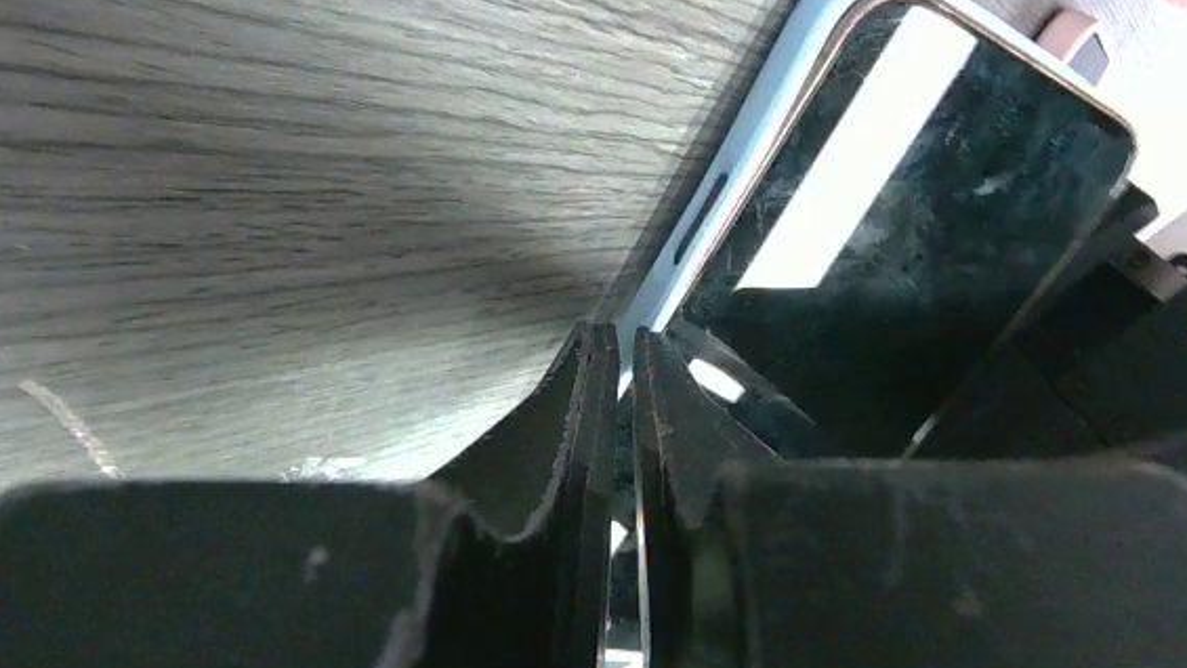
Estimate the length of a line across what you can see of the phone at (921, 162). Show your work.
Actual size ≈ 9.0 cm
Endpoints: (790, 398), (999, 24)
Size in pixels = √((999 - 790)² + (398 - 24)²) = 428 px
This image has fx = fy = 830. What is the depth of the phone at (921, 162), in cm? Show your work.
Distance = focal length · actual size / size in pixels = 830 · 9.0 / 428 = 17.5 cm
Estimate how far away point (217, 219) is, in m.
0.084
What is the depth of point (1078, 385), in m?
0.203
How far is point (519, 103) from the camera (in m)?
0.106
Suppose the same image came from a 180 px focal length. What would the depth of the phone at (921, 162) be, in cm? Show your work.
Distance = focal length · actual size / size in pixels = 180 · 9.0 / 428 = 3.8 cm
